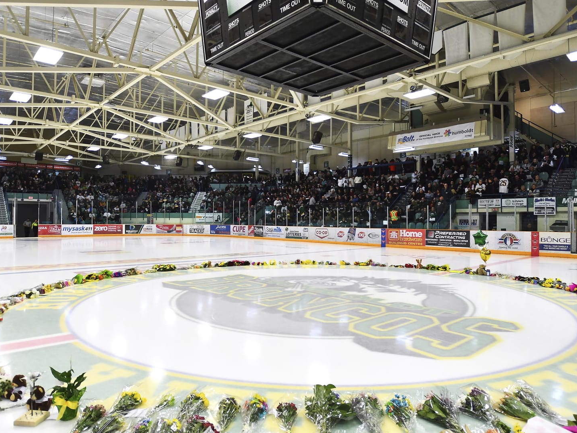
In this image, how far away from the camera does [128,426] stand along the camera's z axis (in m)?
2.74

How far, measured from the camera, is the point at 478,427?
9.18ft

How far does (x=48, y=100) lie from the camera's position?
21.9m

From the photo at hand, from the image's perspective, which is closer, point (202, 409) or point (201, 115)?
point (202, 409)

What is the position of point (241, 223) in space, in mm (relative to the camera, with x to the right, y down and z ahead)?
(-3643, 542, 31346)

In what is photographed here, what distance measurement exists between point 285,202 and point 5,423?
93.0 feet

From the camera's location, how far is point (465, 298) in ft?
23.9

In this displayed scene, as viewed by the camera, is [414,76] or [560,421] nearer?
[560,421]

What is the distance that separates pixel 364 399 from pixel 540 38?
43.3ft

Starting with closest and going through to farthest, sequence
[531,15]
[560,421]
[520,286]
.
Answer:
[560,421]
[520,286]
[531,15]

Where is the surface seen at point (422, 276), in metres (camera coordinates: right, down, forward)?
(3.32, 1.50, 10.01)

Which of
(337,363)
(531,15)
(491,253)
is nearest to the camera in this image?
(337,363)

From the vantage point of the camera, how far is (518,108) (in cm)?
2876

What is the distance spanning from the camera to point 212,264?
12.5 metres

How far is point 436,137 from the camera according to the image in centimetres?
2233

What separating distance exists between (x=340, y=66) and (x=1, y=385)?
5.80m

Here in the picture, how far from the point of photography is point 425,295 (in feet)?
24.7

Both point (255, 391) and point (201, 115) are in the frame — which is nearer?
point (255, 391)

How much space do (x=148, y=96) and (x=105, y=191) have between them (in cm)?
2143

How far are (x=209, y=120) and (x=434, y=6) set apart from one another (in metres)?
21.3

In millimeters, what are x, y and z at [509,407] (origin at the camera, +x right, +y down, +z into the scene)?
(1631, 1410, 2966)

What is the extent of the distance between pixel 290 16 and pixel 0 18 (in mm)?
15605

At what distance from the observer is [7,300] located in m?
6.85
